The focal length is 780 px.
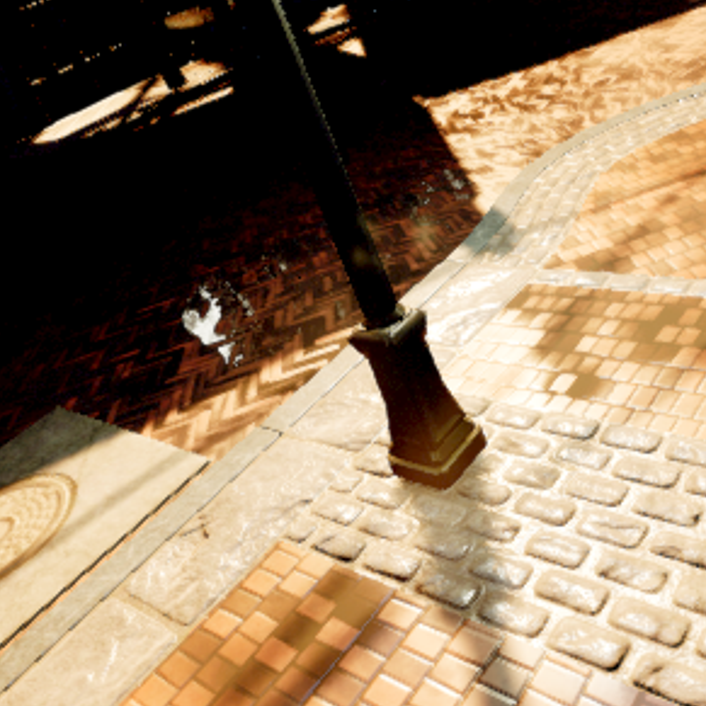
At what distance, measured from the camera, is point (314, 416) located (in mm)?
4779

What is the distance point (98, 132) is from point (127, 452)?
12228 mm

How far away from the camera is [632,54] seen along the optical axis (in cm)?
935

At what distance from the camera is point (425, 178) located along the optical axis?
807cm

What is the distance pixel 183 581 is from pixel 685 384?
2709 mm

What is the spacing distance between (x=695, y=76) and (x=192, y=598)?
7.31 metres

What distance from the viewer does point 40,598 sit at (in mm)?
4491

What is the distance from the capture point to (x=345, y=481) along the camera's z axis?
4.13 metres

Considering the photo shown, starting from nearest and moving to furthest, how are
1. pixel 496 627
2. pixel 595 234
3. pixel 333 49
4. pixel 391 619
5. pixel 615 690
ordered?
pixel 615 690 → pixel 496 627 → pixel 391 619 → pixel 595 234 → pixel 333 49

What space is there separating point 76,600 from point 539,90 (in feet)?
25.6

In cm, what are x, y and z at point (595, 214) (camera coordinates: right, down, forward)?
(188, -106, 578)

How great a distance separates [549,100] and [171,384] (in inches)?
220

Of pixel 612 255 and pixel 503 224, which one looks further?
pixel 503 224

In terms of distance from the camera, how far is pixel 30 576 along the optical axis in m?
4.70

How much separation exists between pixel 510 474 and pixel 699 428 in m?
0.93

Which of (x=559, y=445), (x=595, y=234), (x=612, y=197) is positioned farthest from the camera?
(x=612, y=197)

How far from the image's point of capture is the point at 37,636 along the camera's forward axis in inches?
158

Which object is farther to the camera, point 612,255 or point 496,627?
point 612,255

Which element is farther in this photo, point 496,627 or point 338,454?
point 338,454

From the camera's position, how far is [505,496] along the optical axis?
358 centimetres

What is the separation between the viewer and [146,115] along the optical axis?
16305 mm

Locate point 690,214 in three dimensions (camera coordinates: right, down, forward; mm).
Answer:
(2386, -970, 5206)

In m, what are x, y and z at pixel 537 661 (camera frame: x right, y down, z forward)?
(0.71, 1.17, 2.82)
